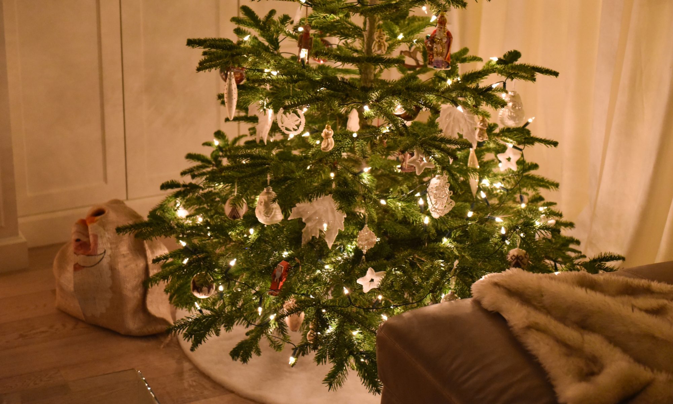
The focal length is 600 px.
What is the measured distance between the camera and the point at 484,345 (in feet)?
3.22

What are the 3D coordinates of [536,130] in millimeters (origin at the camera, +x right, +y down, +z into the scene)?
(842, -301, 2543)

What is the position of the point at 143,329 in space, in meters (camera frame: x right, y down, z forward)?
(-0.62, 0.41, 1.95)

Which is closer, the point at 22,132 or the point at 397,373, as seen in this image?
the point at 397,373

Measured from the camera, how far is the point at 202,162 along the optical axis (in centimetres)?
183

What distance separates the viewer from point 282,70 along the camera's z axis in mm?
1507

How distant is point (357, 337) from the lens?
154 centimetres

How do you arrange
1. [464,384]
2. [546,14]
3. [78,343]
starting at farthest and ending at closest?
[546,14], [78,343], [464,384]

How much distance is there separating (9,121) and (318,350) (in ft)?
4.86

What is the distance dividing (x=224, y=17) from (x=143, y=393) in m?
2.05

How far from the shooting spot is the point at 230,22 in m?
2.85

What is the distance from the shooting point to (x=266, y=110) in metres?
1.58

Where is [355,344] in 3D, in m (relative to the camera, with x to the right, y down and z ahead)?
(0.05, 0.36, 1.51)

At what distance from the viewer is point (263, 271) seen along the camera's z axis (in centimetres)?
160

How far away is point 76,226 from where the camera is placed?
1.98 meters

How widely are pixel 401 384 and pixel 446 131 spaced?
66 centimetres

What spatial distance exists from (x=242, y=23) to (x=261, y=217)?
562 millimetres

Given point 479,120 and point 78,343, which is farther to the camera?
point 78,343

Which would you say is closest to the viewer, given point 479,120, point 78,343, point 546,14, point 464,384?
point 464,384

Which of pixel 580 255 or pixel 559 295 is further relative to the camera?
pixel 580 255

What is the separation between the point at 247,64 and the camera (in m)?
1.53

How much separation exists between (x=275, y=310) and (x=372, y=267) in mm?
285

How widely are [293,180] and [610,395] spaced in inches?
33.1
